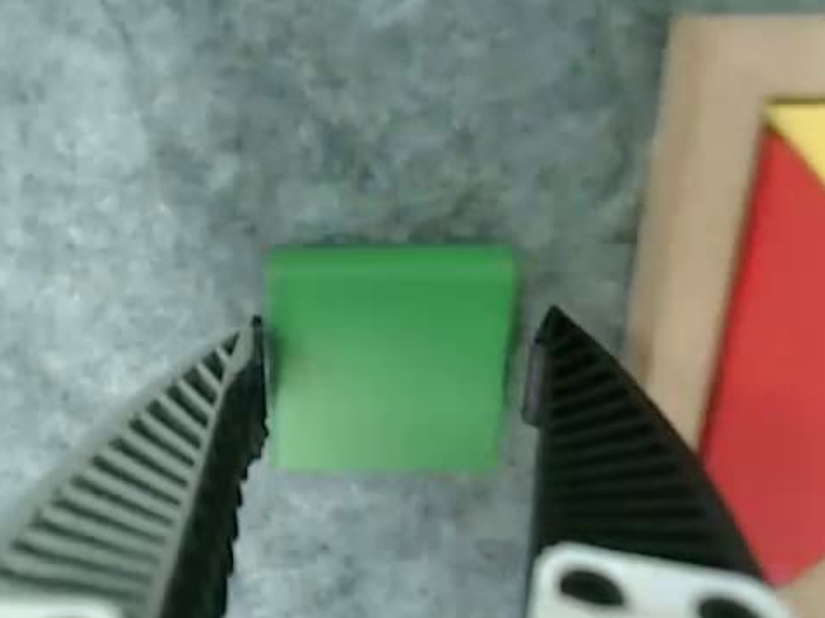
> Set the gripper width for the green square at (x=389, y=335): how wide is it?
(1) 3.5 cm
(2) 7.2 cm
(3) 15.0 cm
1
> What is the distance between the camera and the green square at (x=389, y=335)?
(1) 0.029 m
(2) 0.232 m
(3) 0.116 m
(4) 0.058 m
3
